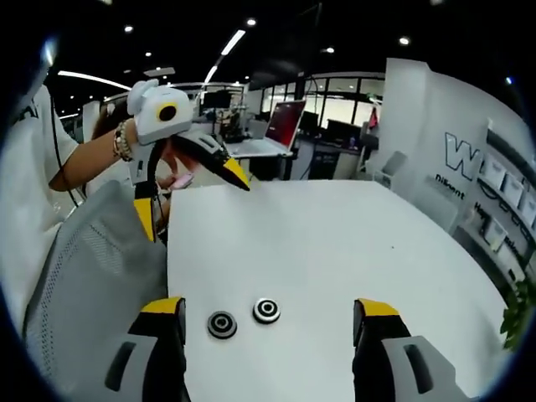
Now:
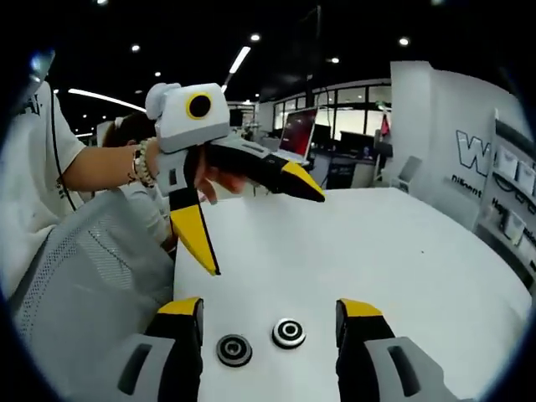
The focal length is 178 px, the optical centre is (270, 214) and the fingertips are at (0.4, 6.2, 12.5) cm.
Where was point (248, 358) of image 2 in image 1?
[234, 331]
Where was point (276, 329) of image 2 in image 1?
[256, 307]
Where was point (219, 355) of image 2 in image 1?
[209, 328]
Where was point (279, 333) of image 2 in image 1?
[258, 310]
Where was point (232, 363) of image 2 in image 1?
[221, 335]
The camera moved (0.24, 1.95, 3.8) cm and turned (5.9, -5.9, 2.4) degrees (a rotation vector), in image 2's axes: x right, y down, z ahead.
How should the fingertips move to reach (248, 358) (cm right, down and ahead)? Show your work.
Same point in image 1: (234, 331)
Lens distortion: too large to triangulate
Depth by eye ≈ 15.4 cm
Right of the camera ≈ -2.5 cm
Down from the camera ≈ 16.6 cm
From the fingertips = (right, down, depth) - fingertips = (-2.5, 16.6, 15.4) - (0.4, 6.2, 12.5) = (-2.9, 10.4, 2.9) cm
If I closed now, would that point be between the fingertips? no
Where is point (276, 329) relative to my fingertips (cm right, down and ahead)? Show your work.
Same point in image 1: (256, 307)
Lens distortion: too large to triangulate
Depth by eye ≈ 19.0 cm
Right of the camera ≈ 0.8 cm
Down from the camera ≈ 14.5 cm
From the fingertips = (right, down, depth) - fingertips = (0.8, 14.5, 19.0) - (0.4, 6.2, 12.5) = (0.4, 8.3, 6.5) cm
If I closed now, would that point be between the fingertips? no
